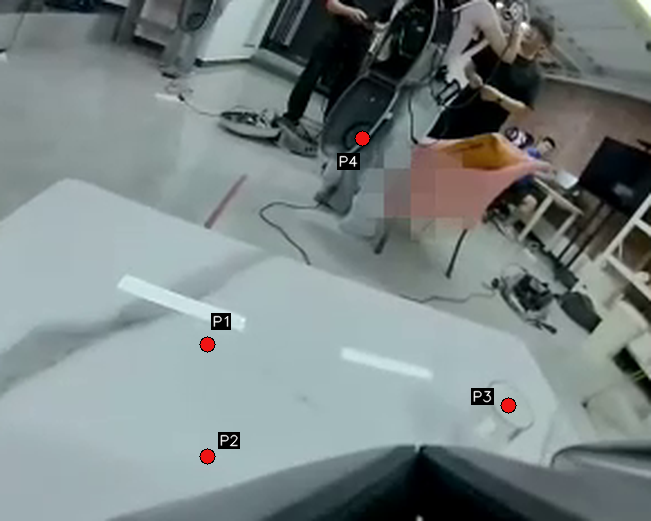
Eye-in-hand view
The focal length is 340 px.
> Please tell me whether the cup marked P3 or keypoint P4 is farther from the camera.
keypoint P4
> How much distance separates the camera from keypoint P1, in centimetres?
39.9
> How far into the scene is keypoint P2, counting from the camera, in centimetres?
29.3
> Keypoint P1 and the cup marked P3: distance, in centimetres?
37.4
